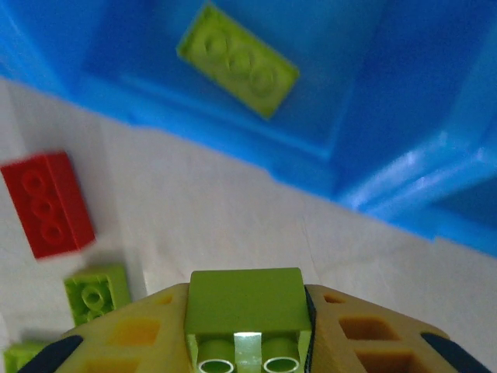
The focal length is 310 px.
width across the lime-green lego at (256, 74): 32 mm.
the lime-green brick at (97, 291) distance to camera: 196 mm.
the lime-green lego at (256, 74) longest visible dimension: 65 mm.
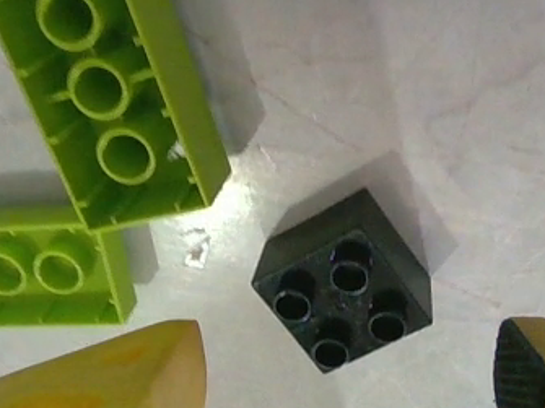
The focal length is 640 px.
width across the small black lego at (339, 277): 36 mm.
the lime-green lego at (78, 5) distance to camera: 137 mm.
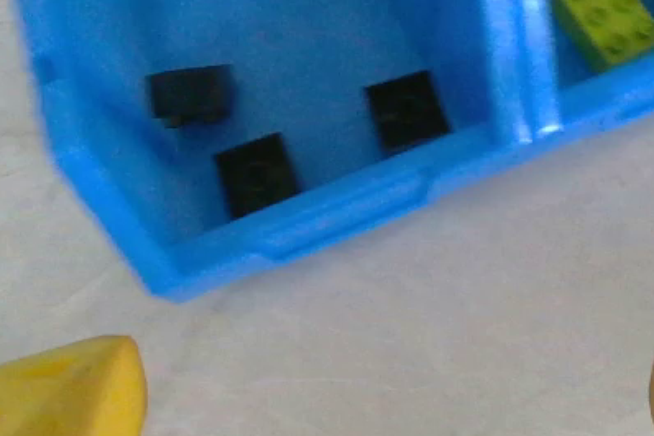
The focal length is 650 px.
width across the tiny black squarish plastic brick at (188, 96): 23 mm.
the tiny black squarish plastic brick at (188, 96) distance to camera: 284 mm.
